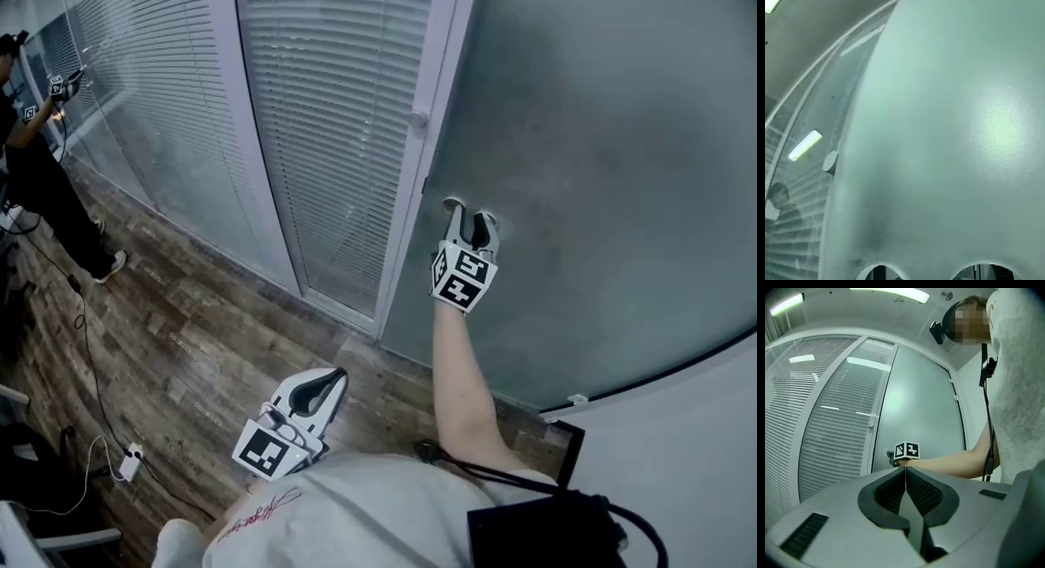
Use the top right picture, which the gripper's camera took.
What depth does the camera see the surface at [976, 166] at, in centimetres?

It's roughly 12.4 centimetres from the lens.

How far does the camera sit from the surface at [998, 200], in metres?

Maybe 0.104 metres.

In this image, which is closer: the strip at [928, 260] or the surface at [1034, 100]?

The strip at [928, 260] is closest.

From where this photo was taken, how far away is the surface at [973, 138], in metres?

The surface at [973, 138] sits about 0.137 metres away.

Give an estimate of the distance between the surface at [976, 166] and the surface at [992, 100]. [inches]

Close to 2.7 inches.

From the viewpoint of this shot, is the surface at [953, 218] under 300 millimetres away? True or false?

True

